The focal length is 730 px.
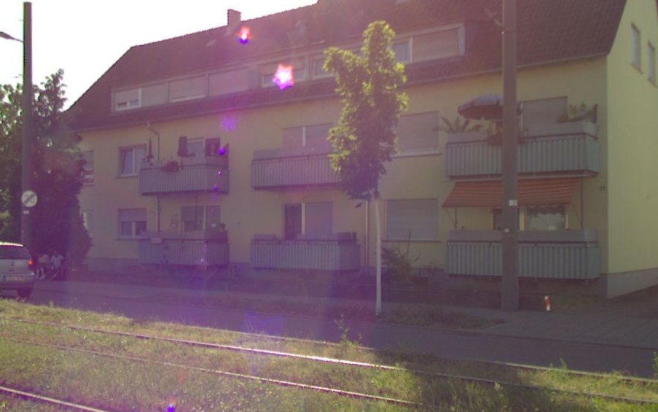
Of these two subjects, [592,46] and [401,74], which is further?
[592,46]

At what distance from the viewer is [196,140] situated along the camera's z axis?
29.3 metres

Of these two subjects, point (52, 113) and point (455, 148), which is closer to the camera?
point (455, 148)

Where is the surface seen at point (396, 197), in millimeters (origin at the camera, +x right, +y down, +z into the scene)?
(2117, -272, 24775)

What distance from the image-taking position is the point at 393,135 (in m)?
15.7

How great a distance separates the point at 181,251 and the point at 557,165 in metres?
13.7

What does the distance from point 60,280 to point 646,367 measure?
19580mm

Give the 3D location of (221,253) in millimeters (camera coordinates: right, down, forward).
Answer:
(-4203, 1782, 27938)

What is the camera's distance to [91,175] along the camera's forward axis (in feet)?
109

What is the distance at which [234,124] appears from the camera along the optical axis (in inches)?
1119

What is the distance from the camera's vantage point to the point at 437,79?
23.8m

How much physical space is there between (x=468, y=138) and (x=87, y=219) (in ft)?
62.0

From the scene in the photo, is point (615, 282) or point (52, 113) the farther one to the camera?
point (52, 113)

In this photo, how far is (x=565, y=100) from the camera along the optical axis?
22.4m

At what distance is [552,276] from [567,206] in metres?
1.98

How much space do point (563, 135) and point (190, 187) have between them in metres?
13.3

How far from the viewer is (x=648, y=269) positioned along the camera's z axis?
26338 millimetres

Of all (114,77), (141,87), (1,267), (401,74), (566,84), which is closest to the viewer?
(401,74)

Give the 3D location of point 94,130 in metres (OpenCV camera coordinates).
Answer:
(-10.70, -3.40, 32.00)

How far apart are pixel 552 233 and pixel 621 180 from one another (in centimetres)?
366

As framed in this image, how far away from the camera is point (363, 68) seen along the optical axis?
15.4 metres

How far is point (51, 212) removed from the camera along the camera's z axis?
27.8 metres

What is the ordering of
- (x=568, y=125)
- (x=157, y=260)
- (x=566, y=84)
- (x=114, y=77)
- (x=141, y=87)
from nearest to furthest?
(x=568, y=125), (x=566, y=84), (x=157, y=260), (x=141, y=87), (x=114, y=77)
